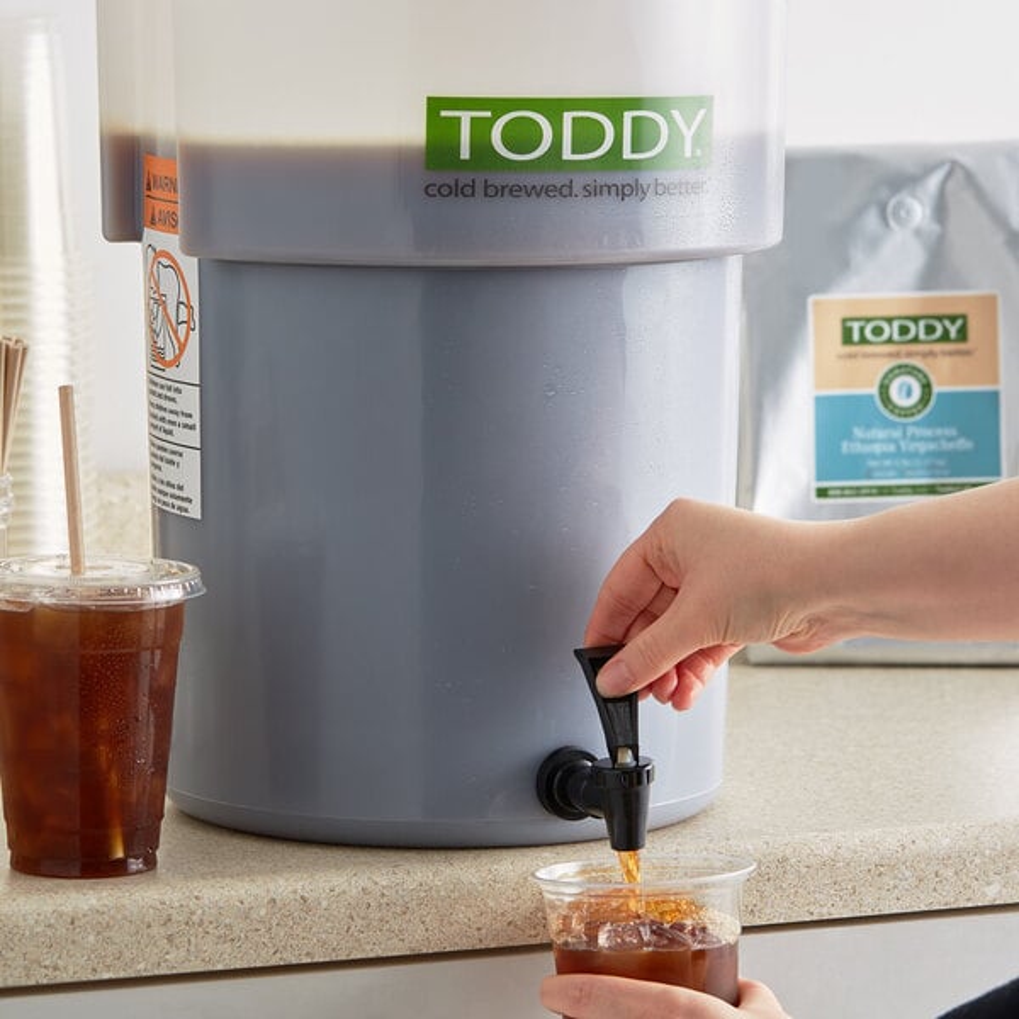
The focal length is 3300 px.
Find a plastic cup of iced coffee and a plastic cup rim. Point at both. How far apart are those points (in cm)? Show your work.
Plastic cup of iced coffee: at (649, 919), depth ~ 149.9 cm
Plastic cup rim: at (651, 873), depth ~ 154.5 cm
Offset in the image plane ~ 1.6 cm
Depth offset = 154.5 - 149.9 = 4.6 cm
Distance = sqrt(offset in the image plane**2 + depth offset**2) = sqrt(1.6**2 + 4.6**2) = 4.9 cm
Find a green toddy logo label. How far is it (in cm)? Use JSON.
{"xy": [568, 133], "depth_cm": 150.0}
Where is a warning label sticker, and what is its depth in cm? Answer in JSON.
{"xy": [170, 349], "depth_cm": 161.5}
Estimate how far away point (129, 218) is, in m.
1.673
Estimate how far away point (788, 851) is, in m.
1.597
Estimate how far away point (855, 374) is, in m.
2.008
